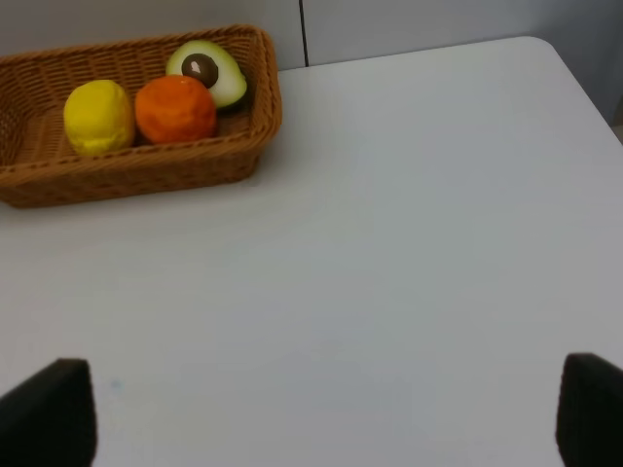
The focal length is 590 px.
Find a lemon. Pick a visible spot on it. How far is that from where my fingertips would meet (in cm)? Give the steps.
Where the fingertips would meet: pixel (332, 388), depth ≈ 12.0 cm
Lemon: pixel (98, 117), depth ≈ 52.0 cm
Ahead = object depth - fingertip depth = 52.0 - 12.0 = 40.0 cm
Right of the fingertips ≈ -19.0 cm
Down from the fingertips ≈ -13.7 cm
Total distance = √(ahead² + right² + down²) = √(40.0² + (-19.0)² + (-13.7)²) = 46.4 cm
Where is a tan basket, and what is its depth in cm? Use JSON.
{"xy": [128, 175], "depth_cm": 51.2}
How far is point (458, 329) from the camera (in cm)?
42.5
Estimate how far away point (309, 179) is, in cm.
54.6
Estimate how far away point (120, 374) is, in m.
0.43
